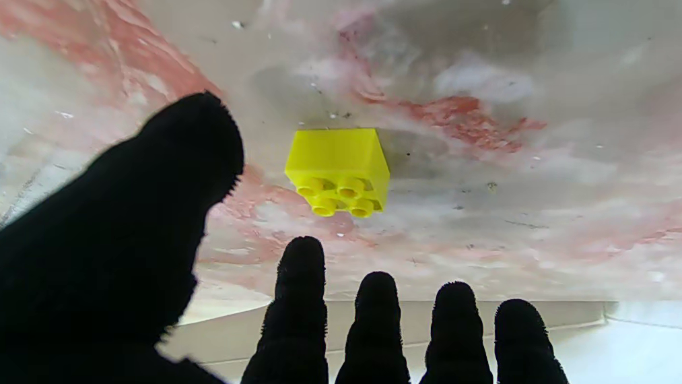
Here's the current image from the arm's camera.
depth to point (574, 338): 11 inches
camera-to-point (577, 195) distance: 7 inches
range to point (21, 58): 6 inches
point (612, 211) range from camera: 7 inches
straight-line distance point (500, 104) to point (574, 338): 10 inches
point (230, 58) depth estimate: 5 inches
